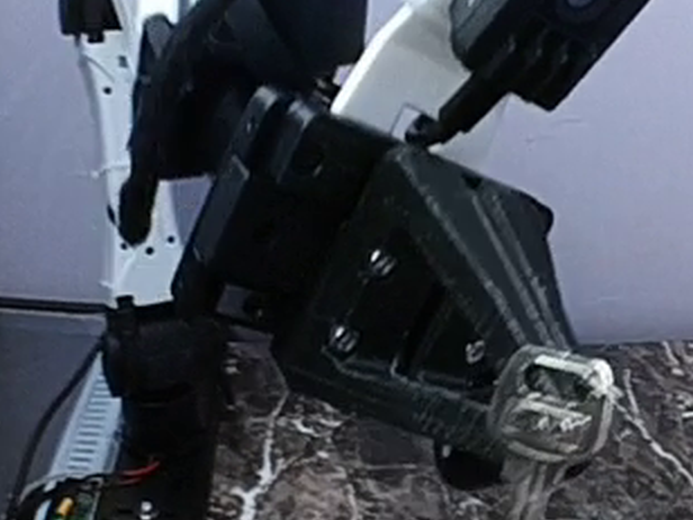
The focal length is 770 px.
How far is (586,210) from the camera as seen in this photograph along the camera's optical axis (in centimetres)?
79.1

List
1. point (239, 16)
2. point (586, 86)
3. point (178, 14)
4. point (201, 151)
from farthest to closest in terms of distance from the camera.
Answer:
1. point (586, 86)
2. point (178, 14)
3. point (201, 151)
4. point (239, 16)

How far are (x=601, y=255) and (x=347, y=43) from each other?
630 millimetres

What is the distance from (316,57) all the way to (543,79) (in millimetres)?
90

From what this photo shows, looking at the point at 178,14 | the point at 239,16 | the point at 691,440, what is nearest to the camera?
the point at 239,16

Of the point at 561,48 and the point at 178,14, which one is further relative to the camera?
the point at 178,14

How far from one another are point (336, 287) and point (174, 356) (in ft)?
1.264

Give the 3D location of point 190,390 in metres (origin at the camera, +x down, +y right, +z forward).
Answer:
(0.098, -0.118, 0.569)

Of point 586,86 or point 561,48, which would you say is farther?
point 586,86

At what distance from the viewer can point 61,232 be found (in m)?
0.770

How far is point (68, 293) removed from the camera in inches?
31.53

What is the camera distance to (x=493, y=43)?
0.583 ft

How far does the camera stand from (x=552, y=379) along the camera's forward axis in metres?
0.143

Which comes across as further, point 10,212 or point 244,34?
point 10,212

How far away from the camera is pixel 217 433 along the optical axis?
0.653m

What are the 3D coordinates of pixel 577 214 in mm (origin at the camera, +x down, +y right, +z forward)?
(-46, 244, 792)

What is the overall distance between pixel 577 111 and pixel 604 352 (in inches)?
10.22

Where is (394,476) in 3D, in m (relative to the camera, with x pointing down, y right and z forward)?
(0.176, 0.036, 0.614)

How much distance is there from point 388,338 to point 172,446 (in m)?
0.456

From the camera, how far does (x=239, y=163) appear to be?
0.186 m

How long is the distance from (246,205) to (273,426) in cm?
50.6

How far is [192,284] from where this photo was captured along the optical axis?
0.197 m

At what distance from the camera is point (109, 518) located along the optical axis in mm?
541
